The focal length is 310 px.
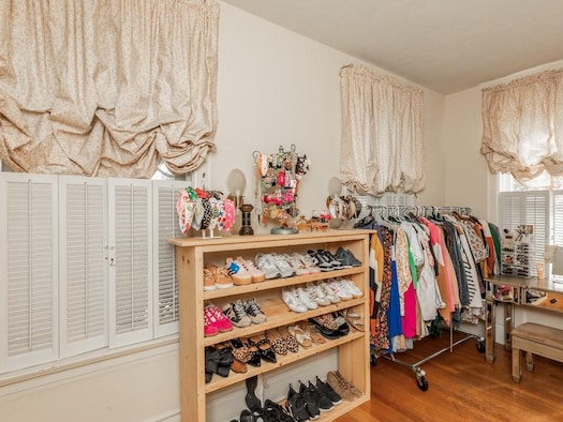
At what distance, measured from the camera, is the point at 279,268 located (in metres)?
2.05

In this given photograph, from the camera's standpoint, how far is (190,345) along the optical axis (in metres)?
1.78

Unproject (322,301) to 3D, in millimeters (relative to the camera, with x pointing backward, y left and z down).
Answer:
(-2189, -291, 635)

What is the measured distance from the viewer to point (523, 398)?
2275 mm

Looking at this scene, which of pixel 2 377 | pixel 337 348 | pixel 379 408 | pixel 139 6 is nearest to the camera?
pixel 2 377

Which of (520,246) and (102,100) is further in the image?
(520,246)

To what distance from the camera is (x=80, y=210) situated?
171cm

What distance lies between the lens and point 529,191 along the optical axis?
3.10 meters

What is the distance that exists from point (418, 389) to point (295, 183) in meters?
1.93

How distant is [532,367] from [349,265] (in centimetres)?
203

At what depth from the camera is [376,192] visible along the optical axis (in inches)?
119

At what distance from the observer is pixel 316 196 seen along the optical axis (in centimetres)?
267

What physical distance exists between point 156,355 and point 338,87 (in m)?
2.50

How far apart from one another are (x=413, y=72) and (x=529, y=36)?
99cm

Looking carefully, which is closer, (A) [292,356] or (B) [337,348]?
(A) [292,356]

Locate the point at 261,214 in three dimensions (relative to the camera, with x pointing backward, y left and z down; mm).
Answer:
(-2296, 141, 27)

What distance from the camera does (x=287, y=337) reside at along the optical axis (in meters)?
2.15

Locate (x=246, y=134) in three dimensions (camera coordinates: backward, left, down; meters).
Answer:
(-2.28, 0.25, -0.55)

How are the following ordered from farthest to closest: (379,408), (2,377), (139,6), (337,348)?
(337,348) → (379,408) → (139,6) → (2,377)

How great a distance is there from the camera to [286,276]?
6.66 ft

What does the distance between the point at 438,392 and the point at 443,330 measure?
4.46 ft

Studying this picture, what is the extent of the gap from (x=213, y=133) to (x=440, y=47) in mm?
2141

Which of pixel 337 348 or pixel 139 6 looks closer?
pixel 139 6
